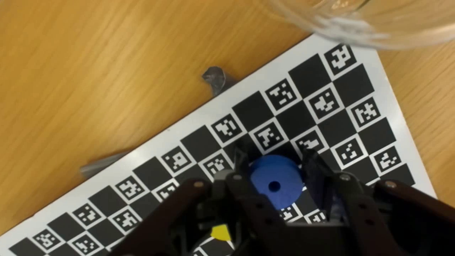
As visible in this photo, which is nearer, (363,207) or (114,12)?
(363,207)

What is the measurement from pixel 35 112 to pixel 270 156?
0.531 ft

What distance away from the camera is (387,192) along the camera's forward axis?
114 millimetres

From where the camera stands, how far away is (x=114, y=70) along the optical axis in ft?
0.553

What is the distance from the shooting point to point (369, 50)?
15.7cm

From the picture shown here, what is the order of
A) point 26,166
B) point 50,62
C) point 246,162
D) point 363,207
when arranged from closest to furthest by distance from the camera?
point 363,207 → point 246,162 → point 50,62 → point 26,166

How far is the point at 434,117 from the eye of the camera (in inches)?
7.05

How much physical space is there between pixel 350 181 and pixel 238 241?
0.060m

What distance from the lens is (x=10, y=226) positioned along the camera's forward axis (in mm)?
210

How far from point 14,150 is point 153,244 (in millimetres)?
168

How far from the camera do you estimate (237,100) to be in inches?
6.48

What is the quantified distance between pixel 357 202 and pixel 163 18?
14.2cm

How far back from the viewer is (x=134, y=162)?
0.177 meters

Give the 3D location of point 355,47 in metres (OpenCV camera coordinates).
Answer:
(0.076, -0.049, 0.156)

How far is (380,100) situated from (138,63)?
157 mm

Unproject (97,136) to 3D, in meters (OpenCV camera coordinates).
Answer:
(-0.092, 0.005, 0.184)

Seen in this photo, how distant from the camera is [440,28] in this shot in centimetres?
16.1

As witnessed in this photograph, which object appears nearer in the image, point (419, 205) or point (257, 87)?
point (419, 205)

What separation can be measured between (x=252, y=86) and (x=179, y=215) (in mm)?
94

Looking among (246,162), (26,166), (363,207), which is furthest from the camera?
(26,166)

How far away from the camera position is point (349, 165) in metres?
0.184

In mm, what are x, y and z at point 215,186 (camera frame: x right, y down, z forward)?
(-6, 27, 126)

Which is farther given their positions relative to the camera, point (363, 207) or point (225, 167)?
point (225, 167)
